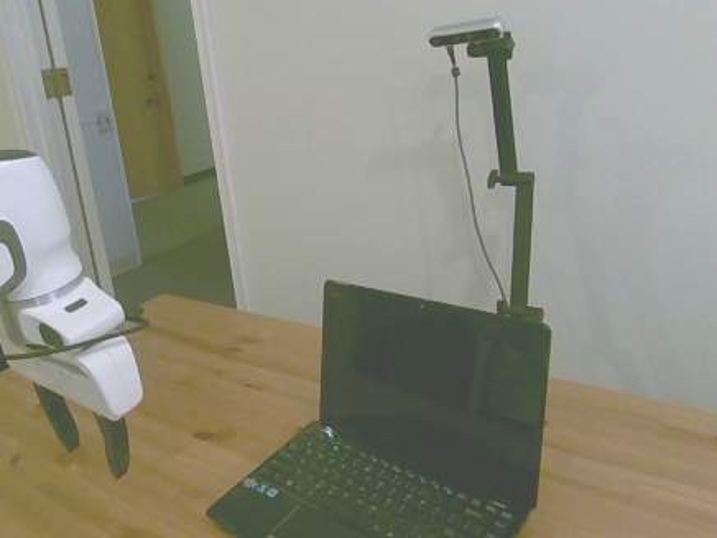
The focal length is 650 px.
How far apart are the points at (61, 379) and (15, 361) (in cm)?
9.0
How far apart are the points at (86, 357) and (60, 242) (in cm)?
10.8
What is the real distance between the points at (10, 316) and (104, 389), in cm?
11.3
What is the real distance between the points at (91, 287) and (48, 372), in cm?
10.7
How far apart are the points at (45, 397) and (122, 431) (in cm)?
10.8
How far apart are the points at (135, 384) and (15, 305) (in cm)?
13.2
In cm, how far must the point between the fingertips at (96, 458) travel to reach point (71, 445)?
4.1
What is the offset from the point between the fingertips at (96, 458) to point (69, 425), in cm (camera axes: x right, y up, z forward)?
-3.4, 3.0, 1.8
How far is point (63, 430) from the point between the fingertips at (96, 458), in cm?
4.9
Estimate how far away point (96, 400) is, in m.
0.61
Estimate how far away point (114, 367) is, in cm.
59.6
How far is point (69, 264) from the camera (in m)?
0.62
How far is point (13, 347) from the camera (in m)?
0.70
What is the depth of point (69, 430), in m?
0.73
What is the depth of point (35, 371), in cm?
68.1
